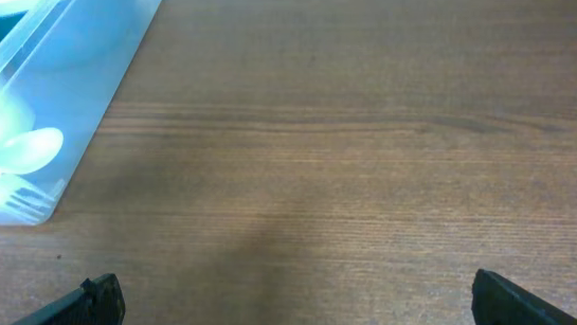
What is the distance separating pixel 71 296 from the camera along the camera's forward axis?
79mm

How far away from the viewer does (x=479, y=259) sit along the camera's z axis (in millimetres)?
202

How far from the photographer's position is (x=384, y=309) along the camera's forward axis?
0.622ft

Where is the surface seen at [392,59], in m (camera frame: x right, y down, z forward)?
(0.093, -0.092, 0.308)

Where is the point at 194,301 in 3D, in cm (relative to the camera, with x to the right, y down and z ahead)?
(-5.5, 8.1, 19.8)

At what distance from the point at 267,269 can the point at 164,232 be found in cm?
7.3

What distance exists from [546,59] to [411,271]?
0.237m

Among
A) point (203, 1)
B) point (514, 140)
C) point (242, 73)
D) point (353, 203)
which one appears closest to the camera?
point (353, 203)

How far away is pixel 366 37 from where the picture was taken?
1.074 ft

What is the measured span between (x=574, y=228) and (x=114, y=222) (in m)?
0.295

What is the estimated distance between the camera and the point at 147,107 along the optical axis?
0.954ft

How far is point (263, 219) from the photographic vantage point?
0.225 m

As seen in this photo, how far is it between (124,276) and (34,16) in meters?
0.165

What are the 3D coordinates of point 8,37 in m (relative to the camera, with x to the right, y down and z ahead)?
(-0.154, -0.069, 0.188)

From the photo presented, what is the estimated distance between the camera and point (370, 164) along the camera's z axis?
0.245m

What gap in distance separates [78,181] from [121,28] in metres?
0.141

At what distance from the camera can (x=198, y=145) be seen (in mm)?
264

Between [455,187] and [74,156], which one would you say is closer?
[455,187]

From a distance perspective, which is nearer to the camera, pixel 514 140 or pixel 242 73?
pixel 514 140

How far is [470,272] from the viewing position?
198 millimetres

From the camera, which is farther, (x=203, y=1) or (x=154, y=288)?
(x=203, y=1)

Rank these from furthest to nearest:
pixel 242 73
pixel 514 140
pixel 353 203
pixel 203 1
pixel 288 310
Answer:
pixel 203 1 > pixel 242 73 > pixel 514 140 > pixel 353 203 > pixel 288 310

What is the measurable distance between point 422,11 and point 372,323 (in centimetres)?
30.4
